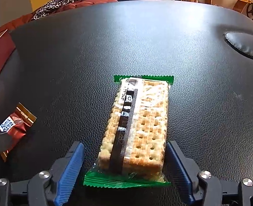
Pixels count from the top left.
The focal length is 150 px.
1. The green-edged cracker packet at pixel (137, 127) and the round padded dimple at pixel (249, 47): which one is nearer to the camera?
The green-edged cracker packet.
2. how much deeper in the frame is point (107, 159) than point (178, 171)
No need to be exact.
0.02 m.
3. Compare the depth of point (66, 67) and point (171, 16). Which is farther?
Point (171, 16).
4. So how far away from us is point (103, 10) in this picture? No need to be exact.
0.37 m.
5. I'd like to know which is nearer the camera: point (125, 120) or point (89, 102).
Point (125, 120).
